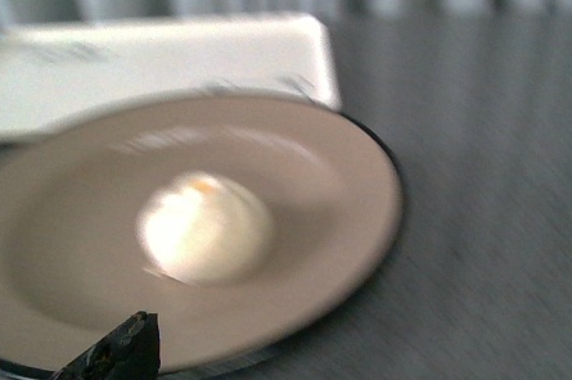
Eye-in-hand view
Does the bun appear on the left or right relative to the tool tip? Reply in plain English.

That's left.

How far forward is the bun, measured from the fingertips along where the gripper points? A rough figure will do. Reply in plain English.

Still 4 inches.

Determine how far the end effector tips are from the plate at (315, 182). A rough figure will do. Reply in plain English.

Estimated at 7 inches.

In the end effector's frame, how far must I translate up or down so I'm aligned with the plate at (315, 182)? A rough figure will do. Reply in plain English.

You'd move 2 inches down.

